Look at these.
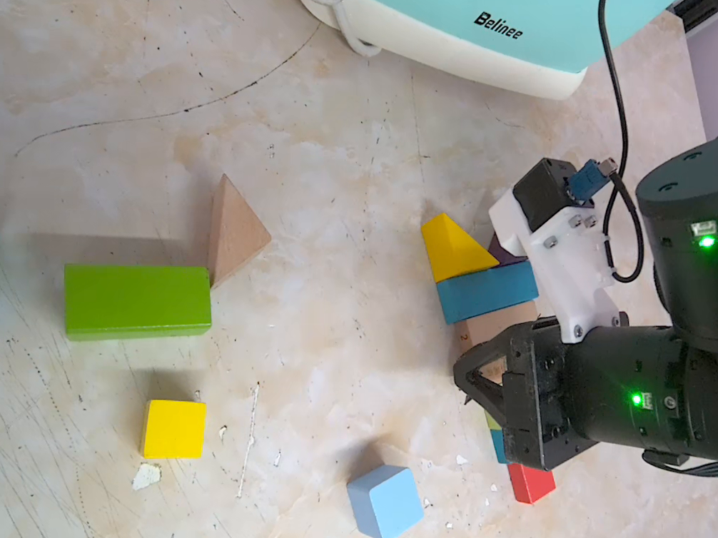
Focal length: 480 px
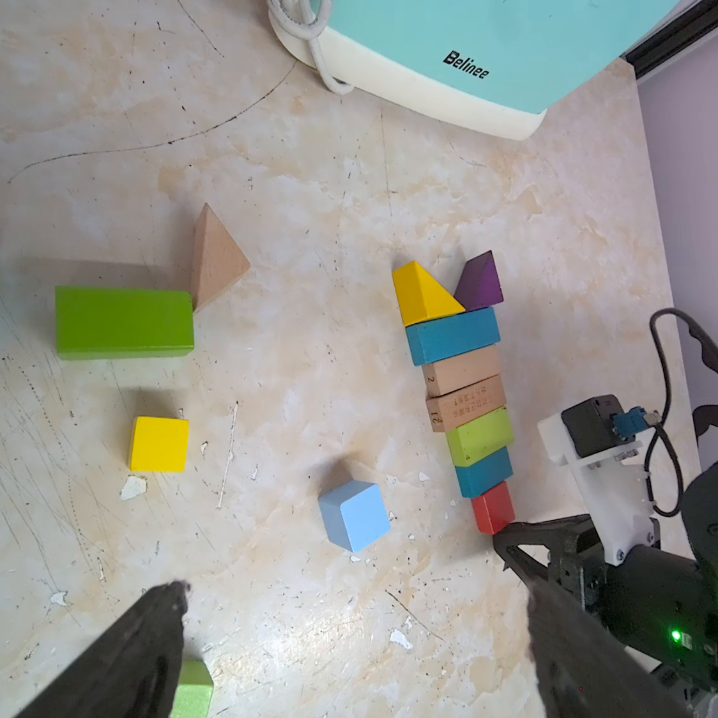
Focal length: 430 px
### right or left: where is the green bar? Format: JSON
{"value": "left"}

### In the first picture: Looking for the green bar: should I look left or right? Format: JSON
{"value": "left"}

